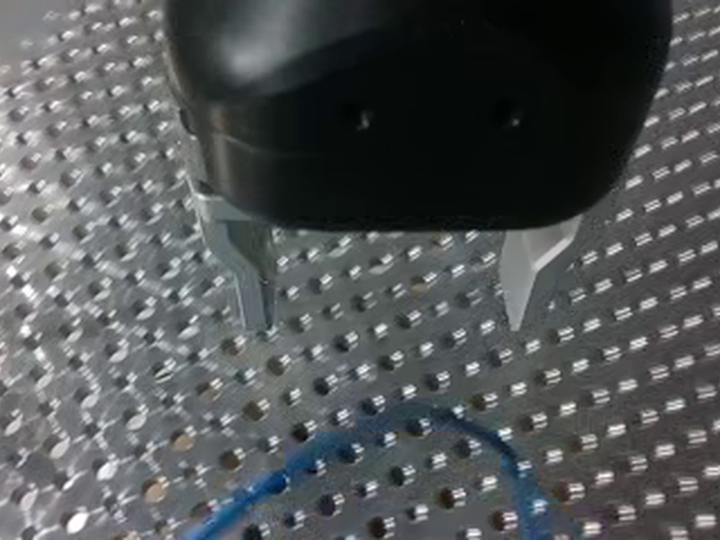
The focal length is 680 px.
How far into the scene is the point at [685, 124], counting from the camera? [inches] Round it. 14in
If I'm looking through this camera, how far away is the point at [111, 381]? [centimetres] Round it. 26cm
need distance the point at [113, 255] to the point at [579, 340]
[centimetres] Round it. 20cm
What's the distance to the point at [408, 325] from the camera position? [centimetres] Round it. 28cm
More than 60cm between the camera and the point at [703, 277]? no
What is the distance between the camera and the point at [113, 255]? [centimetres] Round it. 28cm
